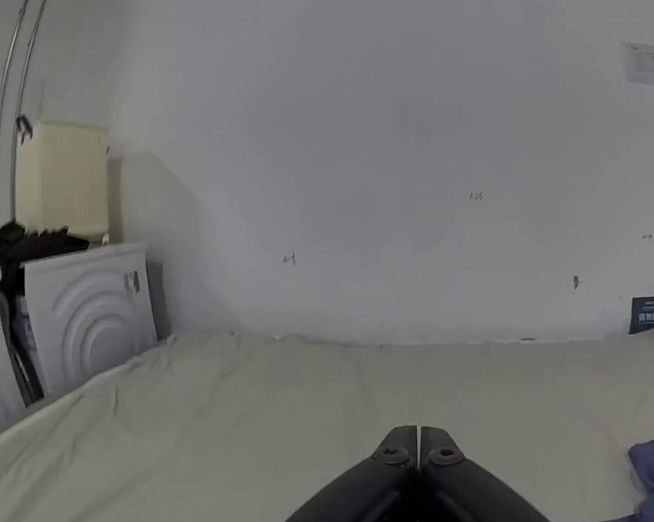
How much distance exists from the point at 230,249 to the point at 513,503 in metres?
1.382

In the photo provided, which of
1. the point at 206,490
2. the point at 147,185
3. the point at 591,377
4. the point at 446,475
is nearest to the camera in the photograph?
the point at 446,475

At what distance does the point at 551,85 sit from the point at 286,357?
1193 mm

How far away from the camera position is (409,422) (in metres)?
0.624

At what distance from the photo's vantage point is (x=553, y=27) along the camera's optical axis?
89.2 centimetres

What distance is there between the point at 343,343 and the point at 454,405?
0.500 metres

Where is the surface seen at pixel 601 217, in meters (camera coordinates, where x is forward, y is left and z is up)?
(0.927, -0.869, 0.152)

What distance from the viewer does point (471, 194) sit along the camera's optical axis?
3.491 feet

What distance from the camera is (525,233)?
1022 mm

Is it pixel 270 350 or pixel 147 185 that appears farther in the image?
pixel 147 185

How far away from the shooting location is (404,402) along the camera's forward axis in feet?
2.316

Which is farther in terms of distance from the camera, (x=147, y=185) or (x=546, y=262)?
(x=147, y=185)

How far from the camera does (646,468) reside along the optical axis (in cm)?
32.9

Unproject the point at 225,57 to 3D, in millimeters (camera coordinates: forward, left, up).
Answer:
(1294, 446, 794)

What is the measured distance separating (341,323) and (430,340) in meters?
0.313

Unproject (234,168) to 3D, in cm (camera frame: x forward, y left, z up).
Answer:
(132.7, 35.8, 34.1)

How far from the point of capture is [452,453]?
0.084m

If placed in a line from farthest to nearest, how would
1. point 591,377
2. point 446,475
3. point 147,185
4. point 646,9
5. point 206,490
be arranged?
1. point 147,185
2. point 646,9
3. point 591,377
4. point 206,490
5. point 446,475

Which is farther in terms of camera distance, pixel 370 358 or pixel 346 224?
pixel 346 224

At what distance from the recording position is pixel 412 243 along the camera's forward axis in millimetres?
1145

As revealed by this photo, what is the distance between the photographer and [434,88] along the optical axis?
1.059 metres

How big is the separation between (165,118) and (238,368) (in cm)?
110.0

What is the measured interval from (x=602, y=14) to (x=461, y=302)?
1.176m
